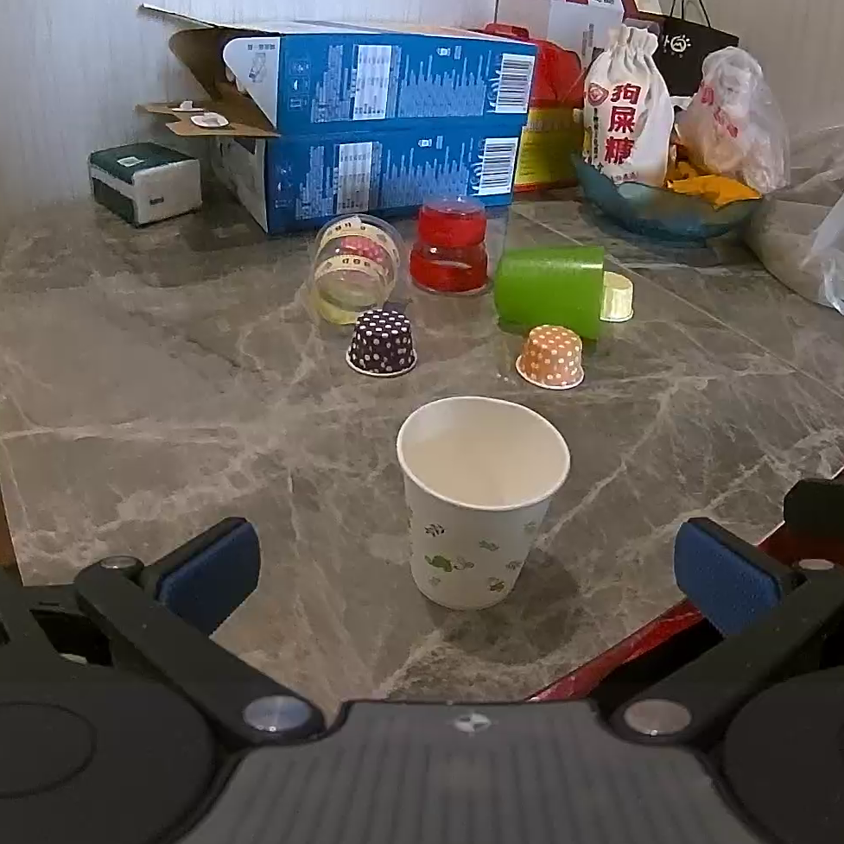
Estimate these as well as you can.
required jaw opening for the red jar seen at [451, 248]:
0.064 metres
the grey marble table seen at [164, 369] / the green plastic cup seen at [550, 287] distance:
0.288 metres
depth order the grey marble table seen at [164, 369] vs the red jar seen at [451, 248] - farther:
the red jar
